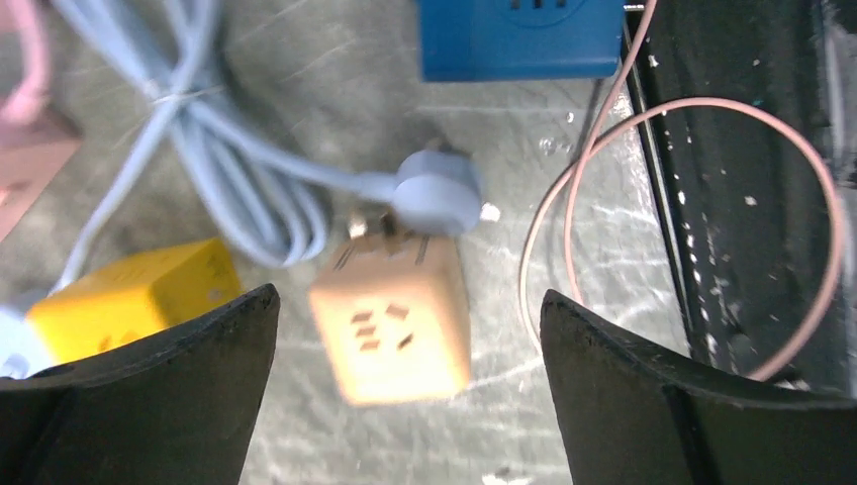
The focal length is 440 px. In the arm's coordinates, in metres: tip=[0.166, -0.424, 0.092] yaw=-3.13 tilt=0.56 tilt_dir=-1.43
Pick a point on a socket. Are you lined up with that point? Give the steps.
Socket: at (388, 297)
Going straight down, the gripper lands at: (413, 282)
Error right in the image ≈ -0.009 m
Error up in the image ≈ -0.006 m
Image right, in the arm's axes = (cos(yaw), sin(yaw)) = (cos(-3.13), sin(-3.13)) = (-1.000, -0.012)
Image up, in the arm's axes = (-sin(yaw), cos(yaw)) = (0.012, -1.000)
Move = error right × image right + error up × image up = -0.009 × (-1.000, -0.012) + (-0.006) × (0.012, -1.000) = (0.009, 0.006) m
Goal = tip + move = (0.166, -0.424) + (0.009, 0.006) = (0.175, -0.418) m
Length of the move = √(0.009² + 0.006²) = 0.011 m
Lined up (within 0.02 m)? 0.011 < 0.02, so yes
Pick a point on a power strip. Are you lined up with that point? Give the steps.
Power strip: at (492, 39)
Going straight down, the gripper lands at: (413, 282)
Error right in the image ≈ 0.024 m
Error up in the image ≈ 0.081 m
Image right, in the arm's axes = (cos(yaw), sin(yaw)) = (cos(-3.13), sin(-3.13)) = (-1.000, -0.012)
Image up, in the arm's axes = (-sin(yaw), cos(yaw)) = (0.012, -1.000)
Move = error right × image right + error up × image up = 0.024 × (-1.000, -0.012) + 0.081 × (0.012, -1.000) = (-0.023, -0.081) m
Goal = tip + move = (0.166, -0.424) + (-0.023, -0.081) = (0.143, -0.505) m
Length of the move = √((-0.023)² + (-0.081)²) = 0.084 m
Lined up (within 0.02 m)? 0.084 ≥ 0.02, so no
